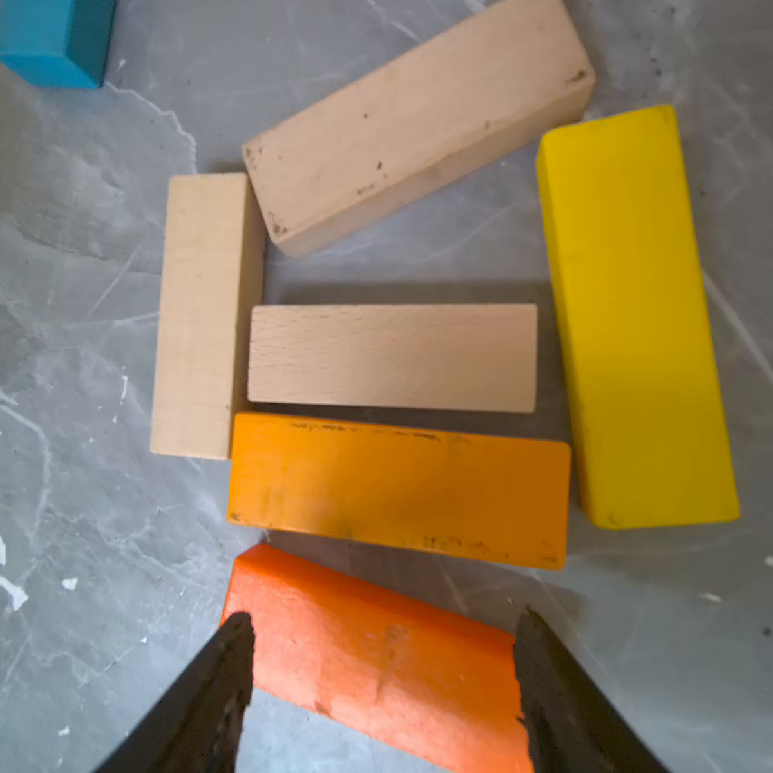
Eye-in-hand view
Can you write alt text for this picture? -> Painted and plain wooden blocks lie on a scuffed grey surface, with two dark gripper fingers at the bottom edge.
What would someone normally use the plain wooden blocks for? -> Blocks like these are normally used for stacking and building, often as toys.
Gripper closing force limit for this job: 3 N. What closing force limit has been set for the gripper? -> The gripper's closing force limit is 3 N.
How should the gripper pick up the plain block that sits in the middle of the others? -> Come straight down and grip it gently, taking care not to knock the blocks packed close around it.
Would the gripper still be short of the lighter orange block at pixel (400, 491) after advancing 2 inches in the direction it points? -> No.
